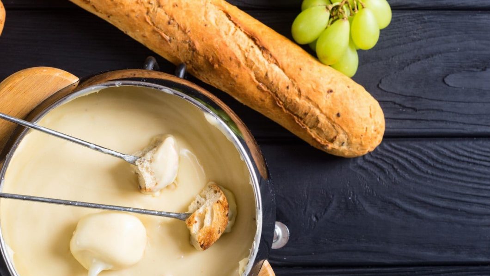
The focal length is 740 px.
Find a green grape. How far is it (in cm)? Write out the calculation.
Position in the image: (333, 42)
Opposite edges: (322, 62), (345, 19)
Size in pixels = sqrt((345 - 322)**2 + (62 - 19)**2) = 49 px
True size ~ 3.0 cm
Distance from the camera = focal length * true size / size in pixels = 740 * 3.0 / 49 = 45.3 cm
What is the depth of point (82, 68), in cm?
49.0
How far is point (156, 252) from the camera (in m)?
0.422
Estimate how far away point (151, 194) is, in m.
0.416
